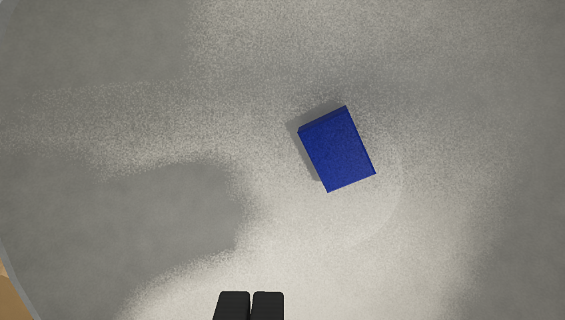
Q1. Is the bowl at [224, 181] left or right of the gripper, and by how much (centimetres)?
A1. 2 cm to the left

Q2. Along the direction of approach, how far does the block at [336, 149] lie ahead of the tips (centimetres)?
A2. Approximately 3 cm

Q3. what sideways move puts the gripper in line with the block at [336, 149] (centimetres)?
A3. 3 cm to the right

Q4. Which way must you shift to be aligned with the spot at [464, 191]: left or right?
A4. Right

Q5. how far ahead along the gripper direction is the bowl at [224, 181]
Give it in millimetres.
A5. Approximately 48 mm

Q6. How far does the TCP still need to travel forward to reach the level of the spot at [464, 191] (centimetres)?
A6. Approximately 3 cm

